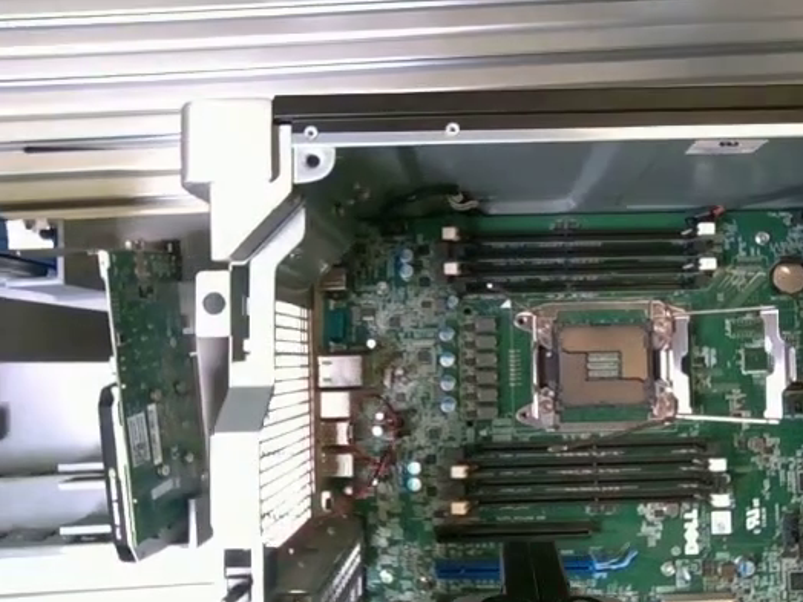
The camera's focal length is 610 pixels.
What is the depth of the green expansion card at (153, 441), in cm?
32.0
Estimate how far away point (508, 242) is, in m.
0.361
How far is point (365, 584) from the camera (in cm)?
35.5
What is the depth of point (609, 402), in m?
0.357
